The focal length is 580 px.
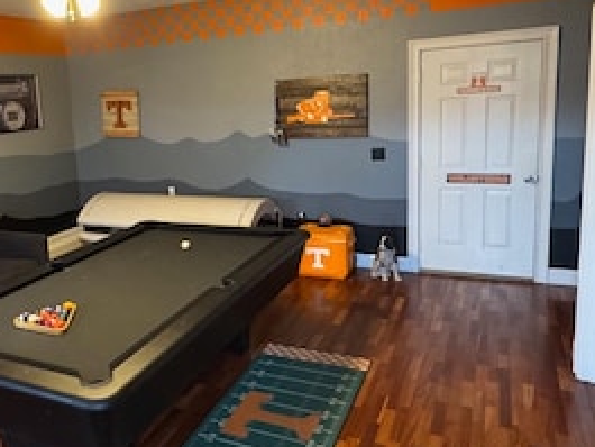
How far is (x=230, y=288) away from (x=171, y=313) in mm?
332

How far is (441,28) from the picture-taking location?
4.95 meters

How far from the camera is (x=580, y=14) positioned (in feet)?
15.4

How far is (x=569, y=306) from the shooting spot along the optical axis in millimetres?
4776

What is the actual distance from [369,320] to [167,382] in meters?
2.46

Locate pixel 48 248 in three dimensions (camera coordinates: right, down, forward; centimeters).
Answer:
(-218, 22, 471)

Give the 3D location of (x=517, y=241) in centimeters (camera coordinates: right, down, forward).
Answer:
(166, 12, 523)

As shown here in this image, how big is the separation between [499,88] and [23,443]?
4.23 metres

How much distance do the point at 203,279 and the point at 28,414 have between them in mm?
1281

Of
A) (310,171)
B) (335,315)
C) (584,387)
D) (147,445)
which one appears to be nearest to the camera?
(147,445)

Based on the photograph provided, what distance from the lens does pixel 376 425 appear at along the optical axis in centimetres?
314

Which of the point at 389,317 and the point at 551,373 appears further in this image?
the point at 389,317

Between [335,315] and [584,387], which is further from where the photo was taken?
[335,315]

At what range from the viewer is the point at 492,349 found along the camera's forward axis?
4073 millimetres

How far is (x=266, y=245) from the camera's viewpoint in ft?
11.9

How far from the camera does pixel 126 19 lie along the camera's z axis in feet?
18.5

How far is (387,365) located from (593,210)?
1388mm

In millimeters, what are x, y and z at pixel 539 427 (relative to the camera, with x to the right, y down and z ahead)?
(1099, 971, 3218)

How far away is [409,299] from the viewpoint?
4884 millimetres

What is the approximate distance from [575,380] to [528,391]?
0.31 metres

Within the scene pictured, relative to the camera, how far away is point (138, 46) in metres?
5.67

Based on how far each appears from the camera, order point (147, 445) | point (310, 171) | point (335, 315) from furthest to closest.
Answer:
point (310, 171) > point (335, 315) > point (147, 445)

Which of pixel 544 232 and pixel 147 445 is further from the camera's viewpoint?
pixel 544 232
